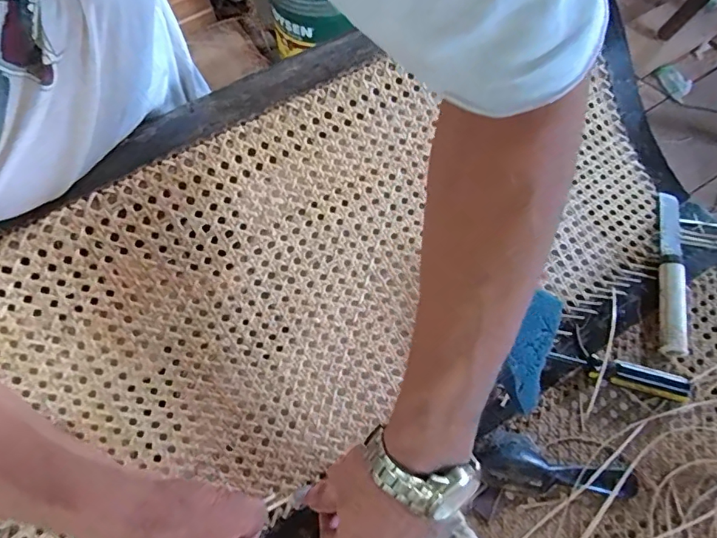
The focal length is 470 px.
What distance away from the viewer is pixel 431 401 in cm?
27.4

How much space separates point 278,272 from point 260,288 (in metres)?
0.020

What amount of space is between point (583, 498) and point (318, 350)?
25.9 cm

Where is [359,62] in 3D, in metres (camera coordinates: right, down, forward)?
(0.000, -0.189, 0.431)

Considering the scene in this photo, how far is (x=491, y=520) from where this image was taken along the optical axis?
394mm

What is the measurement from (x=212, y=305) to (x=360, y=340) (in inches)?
5.15

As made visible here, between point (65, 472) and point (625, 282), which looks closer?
point (65, 472)

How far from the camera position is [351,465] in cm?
32.1

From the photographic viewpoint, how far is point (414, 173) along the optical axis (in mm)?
437

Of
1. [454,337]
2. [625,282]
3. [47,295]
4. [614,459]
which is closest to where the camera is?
[454,337]

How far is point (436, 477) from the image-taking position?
28.8cm

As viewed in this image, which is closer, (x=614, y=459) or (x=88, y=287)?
(x=88, y=287)

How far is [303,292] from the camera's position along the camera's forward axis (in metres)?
0.408

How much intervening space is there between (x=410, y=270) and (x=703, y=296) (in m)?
0.309

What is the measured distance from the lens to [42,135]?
0.961 ft

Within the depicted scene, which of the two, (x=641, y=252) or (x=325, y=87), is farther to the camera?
(x=641, y=252)

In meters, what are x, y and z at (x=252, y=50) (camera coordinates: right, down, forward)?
(-0.360, -0.743, 1.602)

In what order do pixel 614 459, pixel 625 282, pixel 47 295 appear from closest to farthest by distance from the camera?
pixel 47 295, pixel 614 459, pixel 625 282

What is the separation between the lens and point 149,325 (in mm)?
376

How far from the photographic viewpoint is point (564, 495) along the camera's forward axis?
1.313 feet

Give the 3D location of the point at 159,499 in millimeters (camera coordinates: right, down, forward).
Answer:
(-124, 144, 294)

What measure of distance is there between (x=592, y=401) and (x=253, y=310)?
0.321 meters

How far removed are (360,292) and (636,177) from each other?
34.4 centimetres
